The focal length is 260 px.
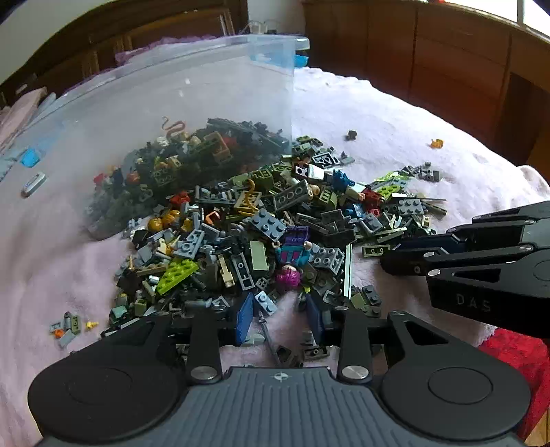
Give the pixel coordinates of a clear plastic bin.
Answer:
(193,89)

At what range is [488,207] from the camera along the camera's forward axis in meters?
0.21

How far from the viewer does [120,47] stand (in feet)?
3.59

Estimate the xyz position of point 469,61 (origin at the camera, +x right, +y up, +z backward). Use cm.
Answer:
(79.3, 74.1, -67.5)

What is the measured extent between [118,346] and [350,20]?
182.6cm

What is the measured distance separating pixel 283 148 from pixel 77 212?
0.23 meters

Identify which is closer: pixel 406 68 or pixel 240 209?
pixel 240 209

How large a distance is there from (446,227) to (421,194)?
4.6cm

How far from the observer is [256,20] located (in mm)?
1362

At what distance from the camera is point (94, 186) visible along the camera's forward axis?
0.594ft

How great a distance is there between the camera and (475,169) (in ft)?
0.85

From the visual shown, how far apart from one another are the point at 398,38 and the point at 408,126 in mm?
1130

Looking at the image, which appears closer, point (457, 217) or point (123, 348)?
point (123, 348)

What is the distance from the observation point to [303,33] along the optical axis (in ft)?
5.16

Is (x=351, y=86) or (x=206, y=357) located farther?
(x=351, y=86)

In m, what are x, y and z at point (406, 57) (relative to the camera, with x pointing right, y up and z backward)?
(0.638, 0.918, -0.971)

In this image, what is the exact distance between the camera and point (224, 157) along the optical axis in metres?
0.24

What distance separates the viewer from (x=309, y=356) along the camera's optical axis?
5.47 inches
